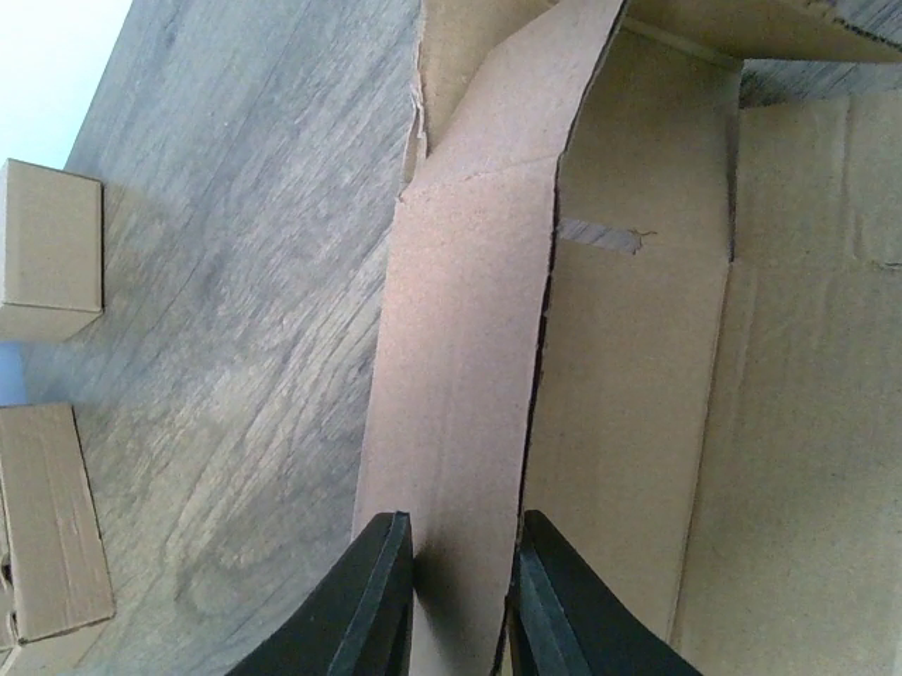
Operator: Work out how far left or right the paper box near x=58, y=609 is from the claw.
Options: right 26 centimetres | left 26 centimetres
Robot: left 26 centimetres
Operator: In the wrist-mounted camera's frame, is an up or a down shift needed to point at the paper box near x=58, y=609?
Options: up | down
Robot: down
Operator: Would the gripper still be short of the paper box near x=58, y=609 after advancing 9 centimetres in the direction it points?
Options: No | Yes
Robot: Yes
